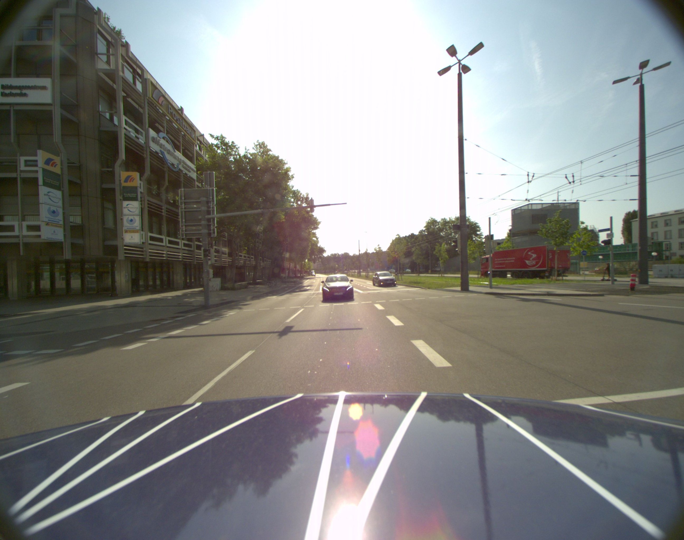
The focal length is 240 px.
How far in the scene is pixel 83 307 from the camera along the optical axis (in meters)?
14.0

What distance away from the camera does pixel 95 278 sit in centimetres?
2241

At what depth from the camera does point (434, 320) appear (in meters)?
7.75

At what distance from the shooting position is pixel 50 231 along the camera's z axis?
14.1m

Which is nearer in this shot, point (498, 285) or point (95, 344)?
point (95, 344)

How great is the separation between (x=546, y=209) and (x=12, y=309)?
66.7 meters

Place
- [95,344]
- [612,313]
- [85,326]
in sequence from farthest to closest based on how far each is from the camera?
1. [85,326]
2. [612,313]
3. [95,344]

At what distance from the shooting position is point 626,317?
6.84 m

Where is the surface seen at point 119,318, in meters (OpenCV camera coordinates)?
(-9.91, 2.05, 10.65)

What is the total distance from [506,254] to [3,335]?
38205 millimetres

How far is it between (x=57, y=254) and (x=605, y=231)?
121 ft

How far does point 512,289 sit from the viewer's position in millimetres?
14951

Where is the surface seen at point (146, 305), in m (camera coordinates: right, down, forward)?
(-12.12, 2.01, 14.81)

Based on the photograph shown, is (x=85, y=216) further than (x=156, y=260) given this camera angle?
No

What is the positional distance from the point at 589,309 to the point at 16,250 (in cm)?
3071

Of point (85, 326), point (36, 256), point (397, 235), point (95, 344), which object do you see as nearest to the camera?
point (95, 344)

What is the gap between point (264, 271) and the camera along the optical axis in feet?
214

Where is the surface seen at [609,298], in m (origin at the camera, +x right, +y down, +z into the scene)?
(11.56, 1.10, 10.41)

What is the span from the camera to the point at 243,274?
48.9 m

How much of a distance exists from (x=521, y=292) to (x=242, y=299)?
1733cm

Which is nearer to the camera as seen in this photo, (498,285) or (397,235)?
(498,285)

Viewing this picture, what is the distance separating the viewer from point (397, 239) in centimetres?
3006

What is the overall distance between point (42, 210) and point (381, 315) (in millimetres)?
19827
